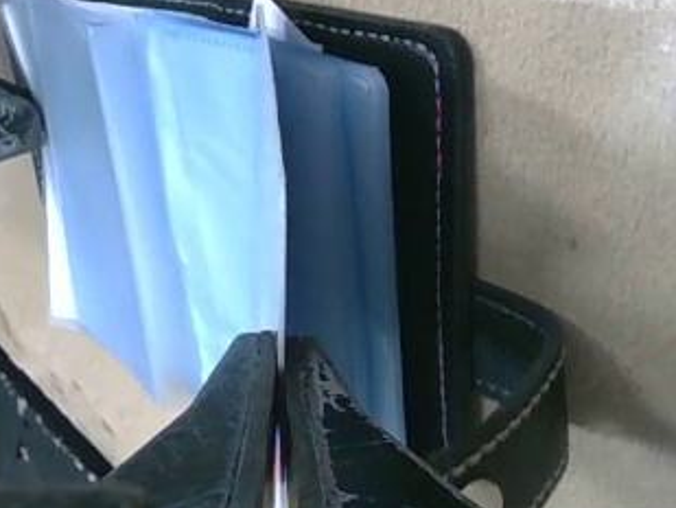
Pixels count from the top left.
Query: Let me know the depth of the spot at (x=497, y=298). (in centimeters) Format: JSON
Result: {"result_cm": 14.9}
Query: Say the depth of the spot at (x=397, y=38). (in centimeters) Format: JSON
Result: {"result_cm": 14.1}
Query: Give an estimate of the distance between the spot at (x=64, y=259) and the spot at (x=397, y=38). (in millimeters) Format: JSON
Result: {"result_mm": 145}
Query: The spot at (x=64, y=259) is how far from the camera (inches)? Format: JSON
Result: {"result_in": 10.0}
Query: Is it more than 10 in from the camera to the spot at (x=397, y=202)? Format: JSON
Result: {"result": false}
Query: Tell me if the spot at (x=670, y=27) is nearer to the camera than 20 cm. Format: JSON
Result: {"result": true}
